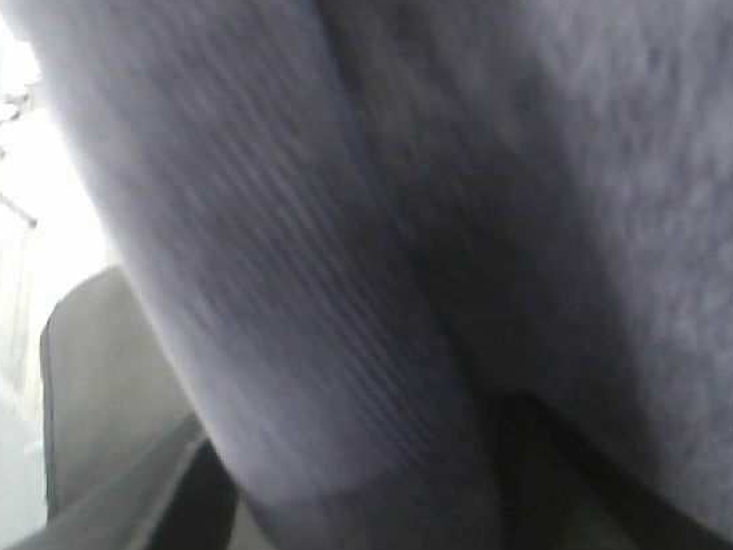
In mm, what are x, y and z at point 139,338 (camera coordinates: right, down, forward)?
(-215, 60, 634)

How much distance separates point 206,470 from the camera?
97 millimetres

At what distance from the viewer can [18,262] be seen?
8.253 feet

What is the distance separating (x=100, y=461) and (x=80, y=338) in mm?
188

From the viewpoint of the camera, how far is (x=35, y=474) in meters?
1.406

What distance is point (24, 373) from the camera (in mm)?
1890

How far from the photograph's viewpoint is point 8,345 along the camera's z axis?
2046 mm

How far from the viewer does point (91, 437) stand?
54.5cm

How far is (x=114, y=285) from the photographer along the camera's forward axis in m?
0.737

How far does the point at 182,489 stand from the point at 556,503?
0.051 m

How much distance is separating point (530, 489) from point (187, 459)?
51 millimetres

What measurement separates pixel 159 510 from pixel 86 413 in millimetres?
543

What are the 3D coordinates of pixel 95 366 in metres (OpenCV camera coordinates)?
(-0.251, 0.085, 0.622)

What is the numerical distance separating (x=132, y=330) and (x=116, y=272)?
135mm

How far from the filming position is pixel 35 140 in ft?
12.492

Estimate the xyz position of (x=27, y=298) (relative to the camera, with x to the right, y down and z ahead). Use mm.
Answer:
(-1134, 78, 2252)

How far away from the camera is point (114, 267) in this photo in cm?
77.2
